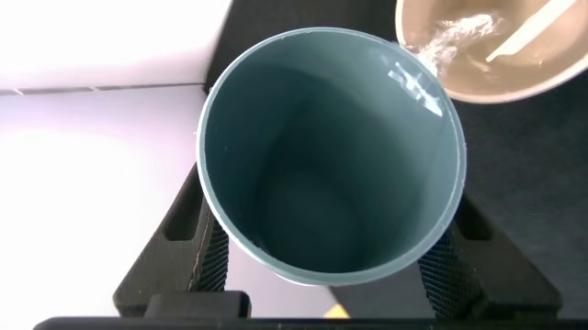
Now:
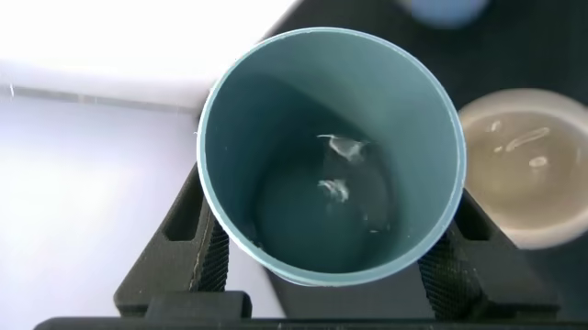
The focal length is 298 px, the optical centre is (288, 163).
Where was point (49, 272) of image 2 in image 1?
[74, 246]
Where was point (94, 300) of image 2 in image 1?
[119, 267]
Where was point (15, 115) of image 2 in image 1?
[26, 114]
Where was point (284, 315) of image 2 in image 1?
hidden
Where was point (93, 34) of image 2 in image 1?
[66, 18]
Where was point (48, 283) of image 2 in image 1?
[75, 256]
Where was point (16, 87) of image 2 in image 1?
[22, 88]
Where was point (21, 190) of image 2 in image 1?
[41, 178]
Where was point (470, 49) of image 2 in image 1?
out of view
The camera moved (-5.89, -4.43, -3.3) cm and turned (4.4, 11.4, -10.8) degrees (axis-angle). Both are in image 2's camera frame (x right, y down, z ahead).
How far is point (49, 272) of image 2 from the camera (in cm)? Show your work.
In image 1: (74, 246)
Lens distortion: small
With the camera's turn undone = (74, 246) rotated by (-4.4, -11.4, 10.8) degrees = (-57, 233)
Shift in x = -57 - 49 = -106 px
Pixels from centre = -57 - 288 = -345 px
Depth = (focal length * move right - pixels from centre * move ahead) / shift = (298 * (-5.89) - (-345) * (-3.3)) / (-106) = (-1755.22 - 1138.5) / (-106) = -2893.72 / (-106) = 27.3 cm
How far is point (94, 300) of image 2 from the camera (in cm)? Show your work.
In image 1: (119, 267)
Lens distortion: small
With the camera's turn undone = (119, 267) rotated by (-4.4, -11.4, 10.8) degrees = (-1, 266)
Shift in x = -1 - 94 = -95 px
Pixels from centre = -1 - 288 = -289 px
Depth = (focal length * move right - pixels from centre * move ahead) / shift = (298 * (-5.89) - (-289) * (-3.3)) / (-95) = (-1755.22 - 953.7) / (-95) = -2708.92 / (-95) = 28.5 cm
